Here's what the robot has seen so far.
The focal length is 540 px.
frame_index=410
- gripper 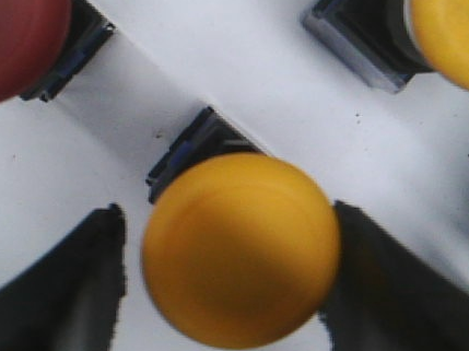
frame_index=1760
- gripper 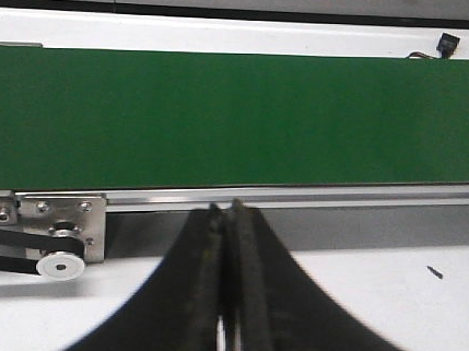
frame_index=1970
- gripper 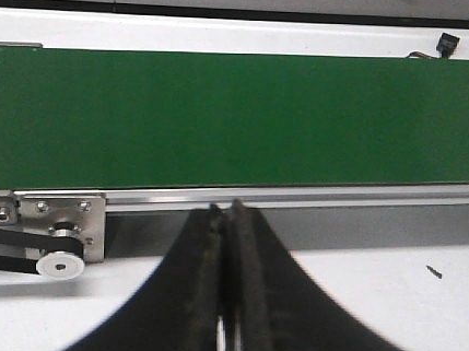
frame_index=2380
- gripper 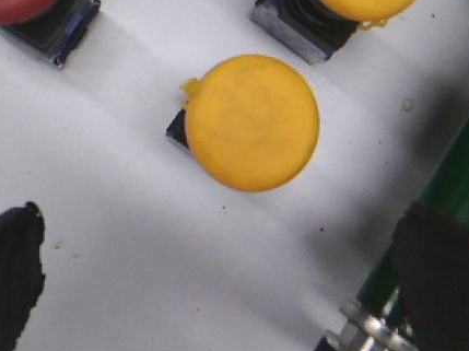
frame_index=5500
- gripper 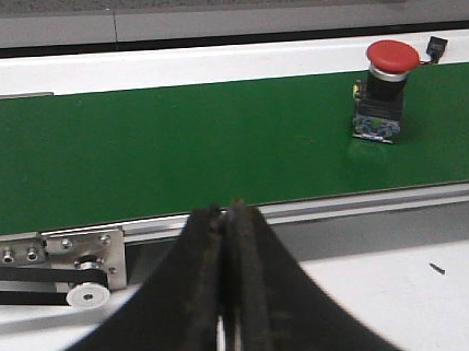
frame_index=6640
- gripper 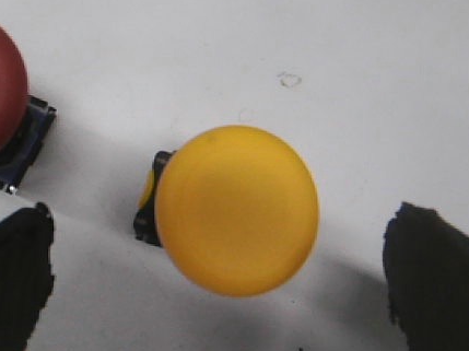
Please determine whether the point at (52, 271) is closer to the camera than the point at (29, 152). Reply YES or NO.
YES
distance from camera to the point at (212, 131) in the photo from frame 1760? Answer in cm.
38.5 cm
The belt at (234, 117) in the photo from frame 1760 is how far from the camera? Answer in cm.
39.9 cm
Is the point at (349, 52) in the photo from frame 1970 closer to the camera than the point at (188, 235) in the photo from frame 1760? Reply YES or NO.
NO
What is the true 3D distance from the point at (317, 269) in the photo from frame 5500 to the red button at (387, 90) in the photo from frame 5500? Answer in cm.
15.1 cm
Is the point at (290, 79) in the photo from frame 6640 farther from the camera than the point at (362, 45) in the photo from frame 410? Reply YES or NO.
YES
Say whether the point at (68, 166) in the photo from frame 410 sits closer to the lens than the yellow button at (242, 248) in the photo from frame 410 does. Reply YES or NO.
NO
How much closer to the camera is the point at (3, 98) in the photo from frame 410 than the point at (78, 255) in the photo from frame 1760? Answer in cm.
23.8 cm
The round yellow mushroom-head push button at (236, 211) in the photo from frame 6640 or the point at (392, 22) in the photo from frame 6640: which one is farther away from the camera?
The point at (392, 22) in the photo from frame 6640
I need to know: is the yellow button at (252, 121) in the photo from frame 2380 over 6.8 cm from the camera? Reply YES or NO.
YES
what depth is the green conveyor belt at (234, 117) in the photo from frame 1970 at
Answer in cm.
40.0 cm
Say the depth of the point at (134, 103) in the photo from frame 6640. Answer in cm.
19.8 cm
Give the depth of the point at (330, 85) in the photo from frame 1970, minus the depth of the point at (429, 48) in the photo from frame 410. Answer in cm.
34.0 cm
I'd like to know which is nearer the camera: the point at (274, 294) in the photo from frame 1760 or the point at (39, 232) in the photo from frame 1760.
The point at (274, 294) in the photo from frame 1760
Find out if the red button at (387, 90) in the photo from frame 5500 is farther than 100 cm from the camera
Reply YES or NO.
NO
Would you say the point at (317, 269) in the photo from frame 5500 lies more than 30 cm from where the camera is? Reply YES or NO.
YES
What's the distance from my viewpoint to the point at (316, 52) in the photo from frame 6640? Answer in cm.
21.5 cm
